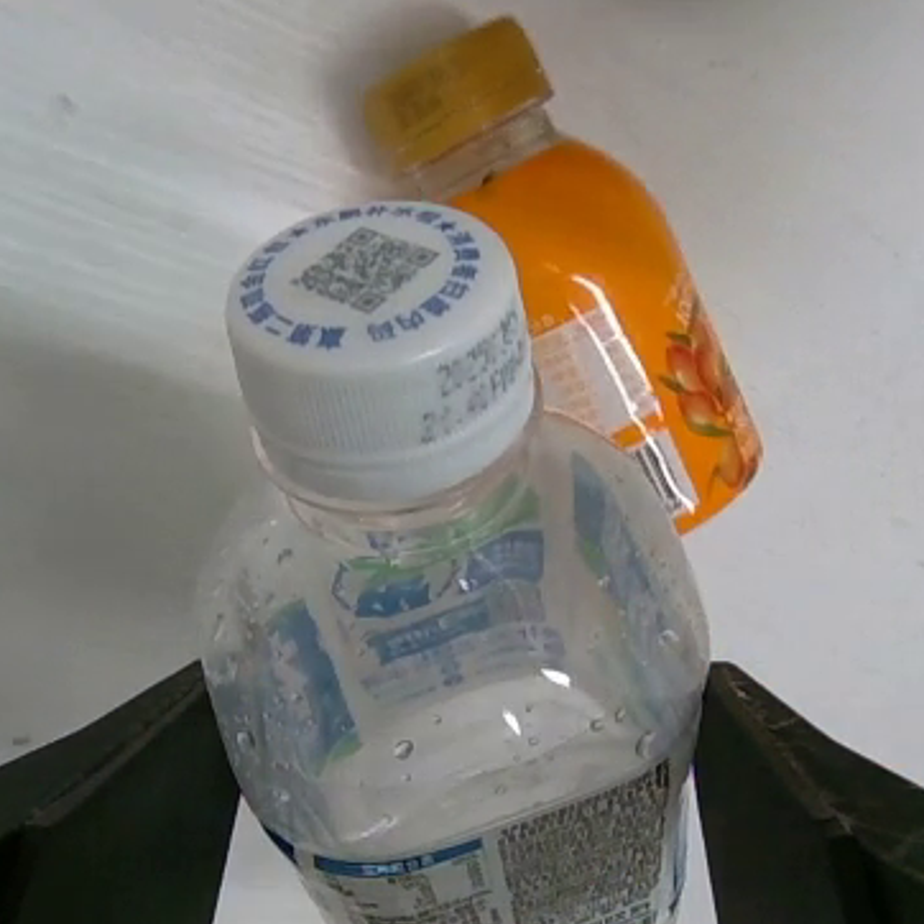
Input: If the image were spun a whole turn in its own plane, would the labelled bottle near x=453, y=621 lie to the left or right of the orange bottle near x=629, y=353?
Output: Left
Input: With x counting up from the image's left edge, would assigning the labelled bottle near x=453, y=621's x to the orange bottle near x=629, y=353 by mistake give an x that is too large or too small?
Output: Too small
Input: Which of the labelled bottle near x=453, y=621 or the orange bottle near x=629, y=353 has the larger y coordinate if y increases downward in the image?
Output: The labelled bottle
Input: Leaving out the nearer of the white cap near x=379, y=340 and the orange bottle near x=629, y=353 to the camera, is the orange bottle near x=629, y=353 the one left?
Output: Yes
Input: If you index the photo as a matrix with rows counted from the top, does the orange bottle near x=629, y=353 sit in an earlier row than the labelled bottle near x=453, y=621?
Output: Yes
